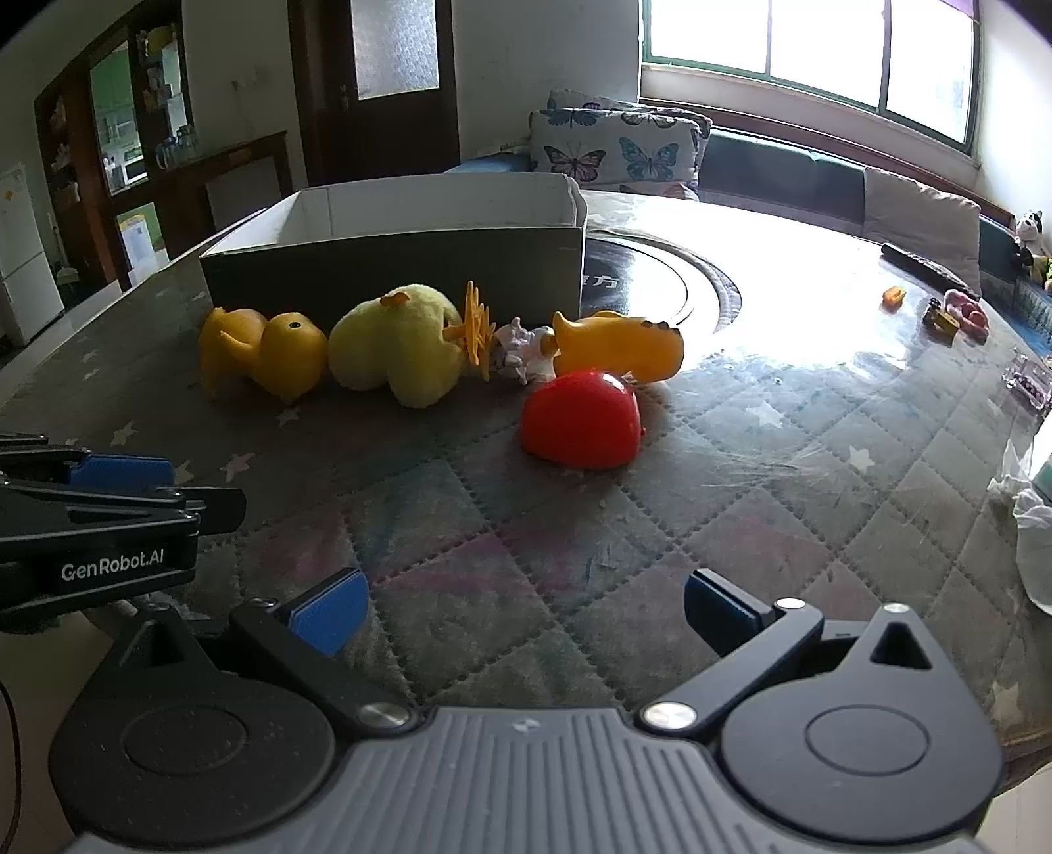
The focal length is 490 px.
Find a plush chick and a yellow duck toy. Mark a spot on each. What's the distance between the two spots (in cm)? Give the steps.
Plush chick: at (388, 339), depth ~ 23.3 cm
Yellow duck toy: at (283, 351), depth ~ 23.9 cm
Gap across the image ~ 6.4 cm
Depth gap = 23.9 - 23.3 = 0.6 cm
Distance = sqrt(gap across the image**2 + depth gap**2) = sqrt(6.4**2 + 0.6**2) = 6.4 cm
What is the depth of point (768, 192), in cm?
153.5
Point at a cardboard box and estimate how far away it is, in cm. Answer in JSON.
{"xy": [327, 250], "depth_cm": 27.9}
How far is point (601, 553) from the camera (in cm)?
18.6
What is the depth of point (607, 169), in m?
1.46
